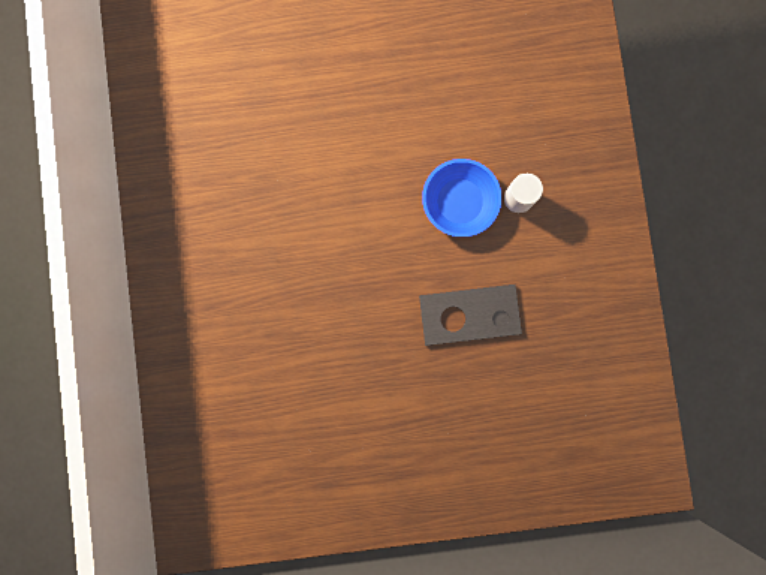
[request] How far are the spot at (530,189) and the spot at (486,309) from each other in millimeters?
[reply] 184
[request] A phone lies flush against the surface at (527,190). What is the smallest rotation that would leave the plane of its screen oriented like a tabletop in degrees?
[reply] 0
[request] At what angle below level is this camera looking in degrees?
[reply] 86
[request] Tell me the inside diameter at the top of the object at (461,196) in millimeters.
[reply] 105
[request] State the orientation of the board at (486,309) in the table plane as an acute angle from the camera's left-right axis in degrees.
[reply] 7
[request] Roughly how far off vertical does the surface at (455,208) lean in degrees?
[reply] 90
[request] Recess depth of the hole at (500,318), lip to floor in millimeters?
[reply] 5
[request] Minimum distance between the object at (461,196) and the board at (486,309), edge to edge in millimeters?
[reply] 78
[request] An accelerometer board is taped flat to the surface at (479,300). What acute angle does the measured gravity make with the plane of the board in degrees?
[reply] 90
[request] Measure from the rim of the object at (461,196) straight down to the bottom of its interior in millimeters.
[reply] 27
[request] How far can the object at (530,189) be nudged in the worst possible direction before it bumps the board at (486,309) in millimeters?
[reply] 107
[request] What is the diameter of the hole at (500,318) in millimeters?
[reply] 25
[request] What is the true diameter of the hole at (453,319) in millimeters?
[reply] 37
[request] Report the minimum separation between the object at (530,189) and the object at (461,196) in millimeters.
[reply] 8
